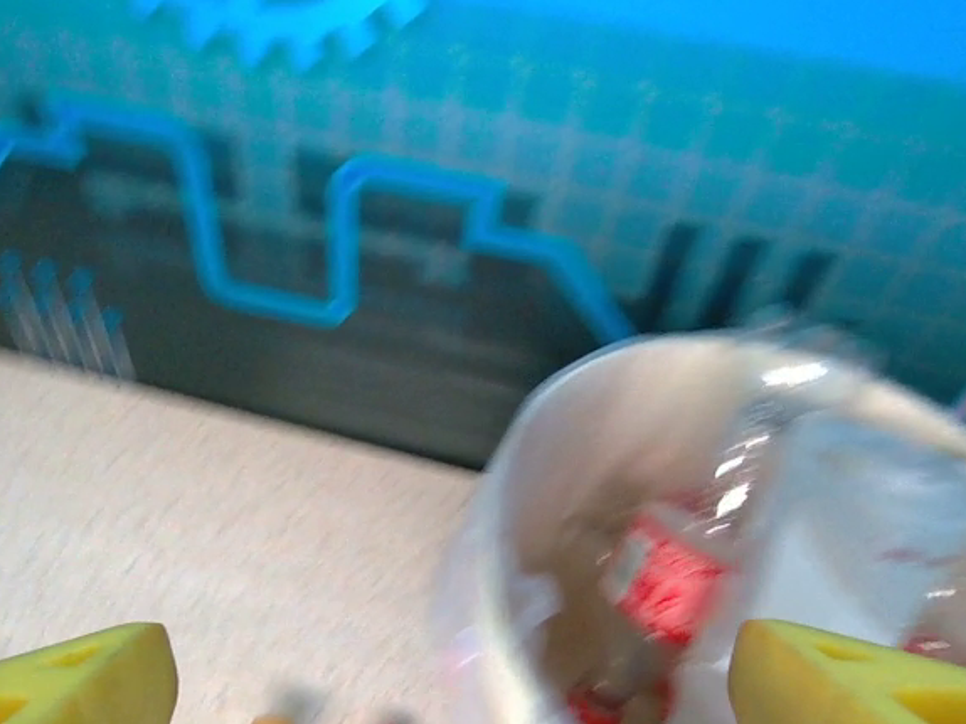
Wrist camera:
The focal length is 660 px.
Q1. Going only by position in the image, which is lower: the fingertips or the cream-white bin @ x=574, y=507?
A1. The fingertips

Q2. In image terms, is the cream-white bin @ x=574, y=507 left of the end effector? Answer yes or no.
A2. No

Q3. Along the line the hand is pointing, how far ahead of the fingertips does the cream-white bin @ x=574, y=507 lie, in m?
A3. 0.271

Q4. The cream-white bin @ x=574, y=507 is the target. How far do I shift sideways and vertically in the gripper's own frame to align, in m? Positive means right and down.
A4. [0.079, 0.162]

